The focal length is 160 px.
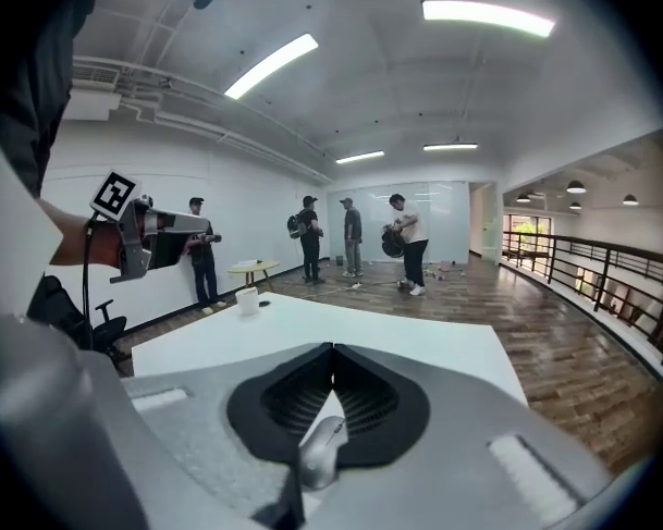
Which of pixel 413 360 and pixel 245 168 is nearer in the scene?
pixel 413 360

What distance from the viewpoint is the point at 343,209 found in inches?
188.45

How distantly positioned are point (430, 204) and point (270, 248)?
4.010m

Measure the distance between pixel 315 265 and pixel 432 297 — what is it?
78.56 inches

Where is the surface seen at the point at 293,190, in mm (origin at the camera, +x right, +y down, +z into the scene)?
(-932, -1826, 3818)

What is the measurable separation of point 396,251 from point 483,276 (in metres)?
2.039

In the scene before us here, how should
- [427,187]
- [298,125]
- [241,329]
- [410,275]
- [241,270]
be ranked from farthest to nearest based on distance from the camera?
1. [427,187]
2. [298,125]
3. [410,275]
4. [241,270]
5. [241,329]

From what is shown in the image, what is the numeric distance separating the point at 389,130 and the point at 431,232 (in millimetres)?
2637

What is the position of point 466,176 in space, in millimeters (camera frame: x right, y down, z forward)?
(3355, -2236, 3177)

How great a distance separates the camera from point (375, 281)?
116.15 inches

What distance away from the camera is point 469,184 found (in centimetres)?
339.1

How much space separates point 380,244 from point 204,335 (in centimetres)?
456.1

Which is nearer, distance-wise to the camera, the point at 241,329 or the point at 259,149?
the point at 241,329

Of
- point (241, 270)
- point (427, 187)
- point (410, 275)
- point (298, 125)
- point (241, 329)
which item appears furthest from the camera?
point (427, 187)

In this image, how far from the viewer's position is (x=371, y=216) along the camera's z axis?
4.466 meters

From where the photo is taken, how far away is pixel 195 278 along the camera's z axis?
71.71 inches

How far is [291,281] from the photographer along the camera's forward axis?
3227 mm

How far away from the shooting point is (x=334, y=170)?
15.106 ft

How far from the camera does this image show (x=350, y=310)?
0.502 metres

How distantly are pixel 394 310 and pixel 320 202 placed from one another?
12.808 ft

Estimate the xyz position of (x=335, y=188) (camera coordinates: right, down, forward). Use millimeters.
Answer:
(132, -2300, 4729)

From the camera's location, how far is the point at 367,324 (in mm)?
416
